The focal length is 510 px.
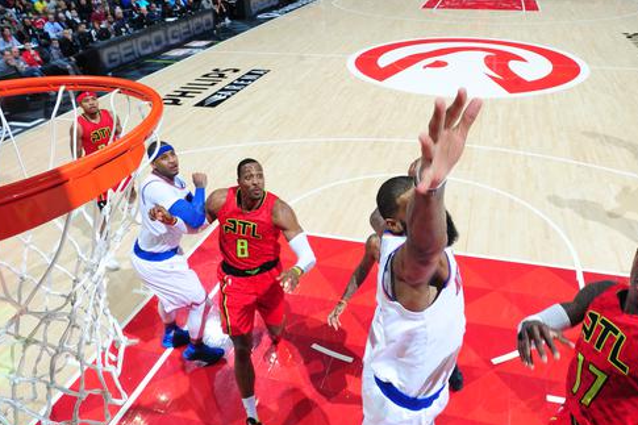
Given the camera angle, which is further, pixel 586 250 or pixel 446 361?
pixel 586 250

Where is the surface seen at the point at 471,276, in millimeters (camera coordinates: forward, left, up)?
(4701, -1424, -598)

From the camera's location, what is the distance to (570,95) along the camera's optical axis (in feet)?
30.0

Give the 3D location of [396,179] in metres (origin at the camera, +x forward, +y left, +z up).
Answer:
(2.28, -0.35, 0.15)

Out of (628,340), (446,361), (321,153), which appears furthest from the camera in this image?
(321,153)

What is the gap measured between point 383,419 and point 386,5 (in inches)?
721

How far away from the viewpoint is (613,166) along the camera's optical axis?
658cm

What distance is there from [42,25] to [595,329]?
519 inches

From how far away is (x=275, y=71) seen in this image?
36.7 ft

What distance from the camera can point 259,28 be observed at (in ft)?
50.8

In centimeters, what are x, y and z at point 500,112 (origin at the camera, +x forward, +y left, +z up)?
(849, -310, 171)

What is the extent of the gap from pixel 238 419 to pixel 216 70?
30.4 feet

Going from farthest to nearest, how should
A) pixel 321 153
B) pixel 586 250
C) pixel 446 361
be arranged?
pixel 321 153, pixel 586 250, pixel 446 361

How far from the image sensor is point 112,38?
39.3 feet

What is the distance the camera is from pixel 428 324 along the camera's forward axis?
6.80 feet

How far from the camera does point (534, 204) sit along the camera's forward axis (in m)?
5.84

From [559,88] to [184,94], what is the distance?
23.7ft

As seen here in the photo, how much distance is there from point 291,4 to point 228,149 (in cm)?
1406

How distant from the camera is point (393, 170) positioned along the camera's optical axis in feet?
22.2

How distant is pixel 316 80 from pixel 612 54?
7.12 meters

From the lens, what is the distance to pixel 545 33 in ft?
44.0

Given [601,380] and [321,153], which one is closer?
[601,380]

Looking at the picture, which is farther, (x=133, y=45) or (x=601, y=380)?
(x=133, y=45)
